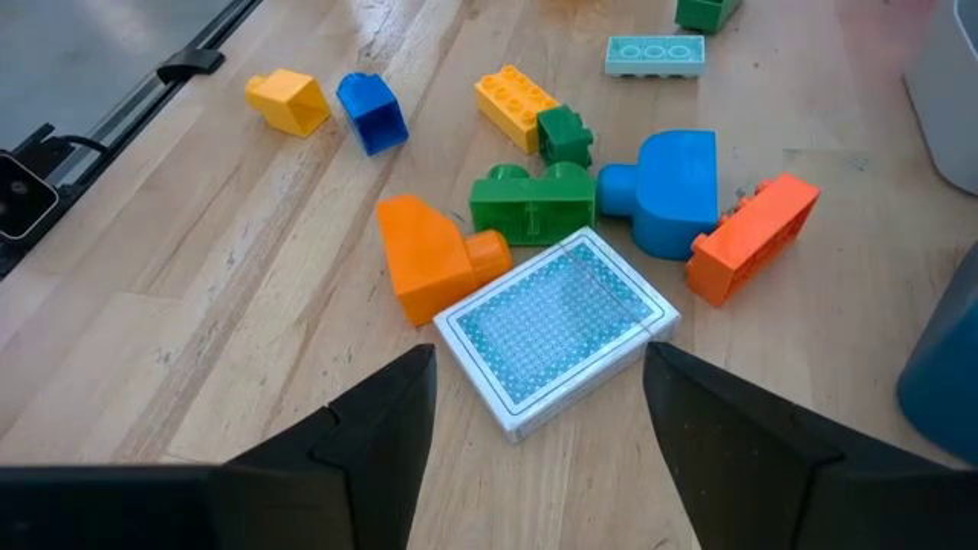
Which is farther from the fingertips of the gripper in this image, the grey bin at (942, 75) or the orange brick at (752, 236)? The grey bin
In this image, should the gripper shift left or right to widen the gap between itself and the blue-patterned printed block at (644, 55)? Left
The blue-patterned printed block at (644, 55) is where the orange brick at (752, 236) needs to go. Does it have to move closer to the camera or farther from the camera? Farther
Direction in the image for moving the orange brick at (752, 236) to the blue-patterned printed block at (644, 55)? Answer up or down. Up
